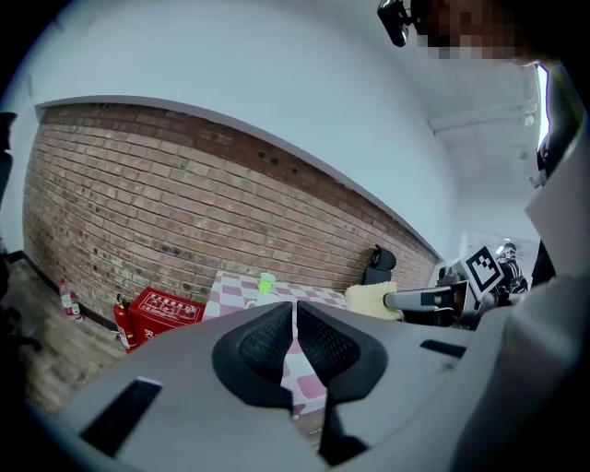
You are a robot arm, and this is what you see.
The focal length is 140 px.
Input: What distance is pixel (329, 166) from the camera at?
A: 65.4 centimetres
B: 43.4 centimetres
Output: A
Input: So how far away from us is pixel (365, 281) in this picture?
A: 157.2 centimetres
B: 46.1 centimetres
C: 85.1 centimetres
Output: C
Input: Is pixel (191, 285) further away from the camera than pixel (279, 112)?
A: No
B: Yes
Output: B
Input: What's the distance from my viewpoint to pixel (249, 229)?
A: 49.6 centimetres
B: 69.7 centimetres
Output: B
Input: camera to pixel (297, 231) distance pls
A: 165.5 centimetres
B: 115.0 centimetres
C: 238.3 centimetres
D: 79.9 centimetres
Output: D
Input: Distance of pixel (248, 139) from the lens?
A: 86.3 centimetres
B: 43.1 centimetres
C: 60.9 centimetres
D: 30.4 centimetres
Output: C
